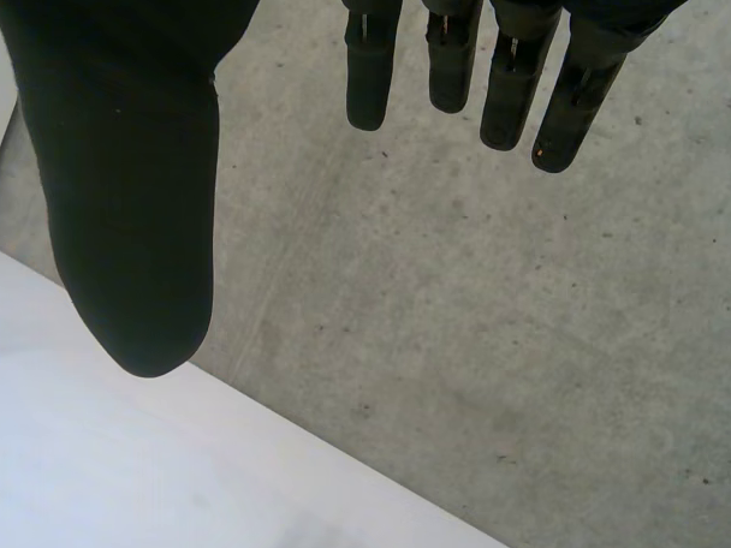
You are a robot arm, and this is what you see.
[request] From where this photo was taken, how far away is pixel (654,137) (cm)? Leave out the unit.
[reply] 61.1
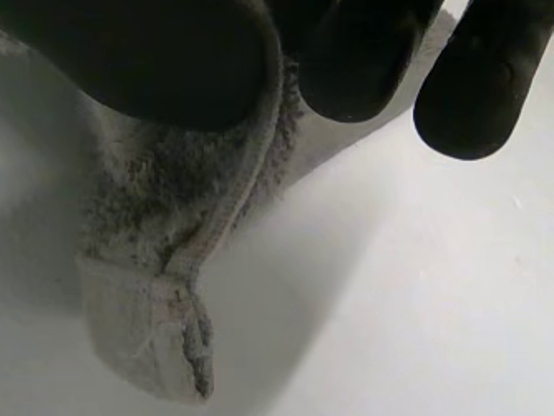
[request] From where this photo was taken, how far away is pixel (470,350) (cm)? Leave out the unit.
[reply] 27.1
